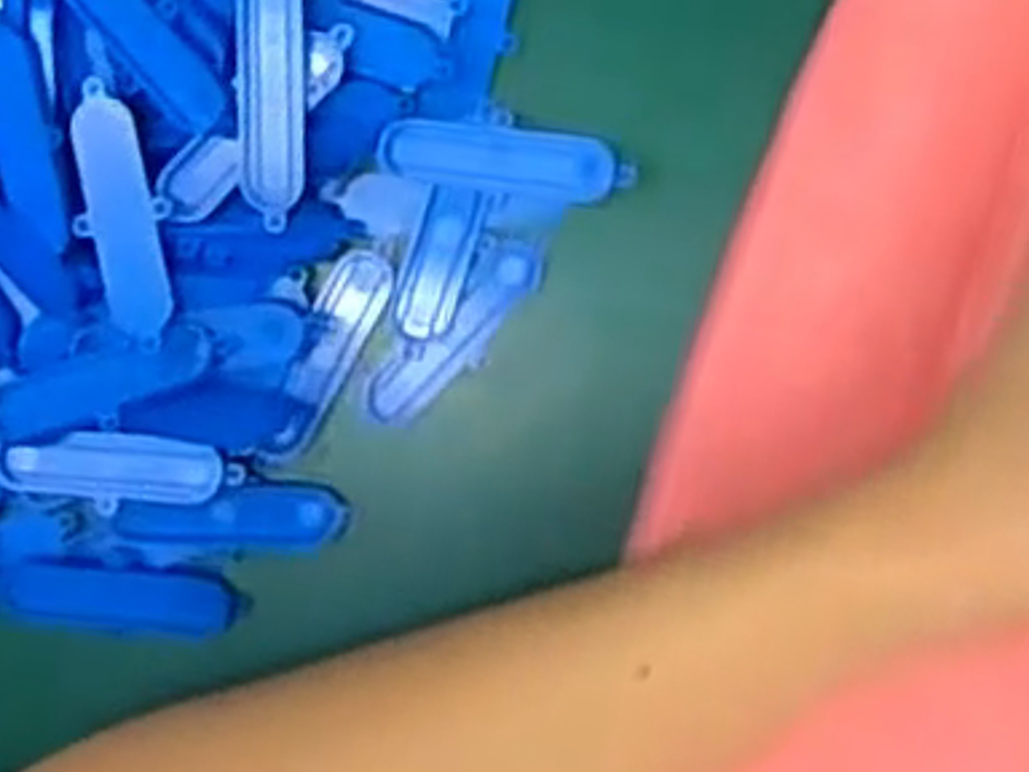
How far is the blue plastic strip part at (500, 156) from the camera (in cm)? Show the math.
Edges: (379, 145), (622, 177)
Real size ≈ 5.6 cm
Size in the image = √((622 − 379)² + (177 − 145)²) = 245 px
Focal length ≈ 1730 px
Depth = focal length × real size / size in the image = 1730 × 5.6 / 245 = 39.5 cm
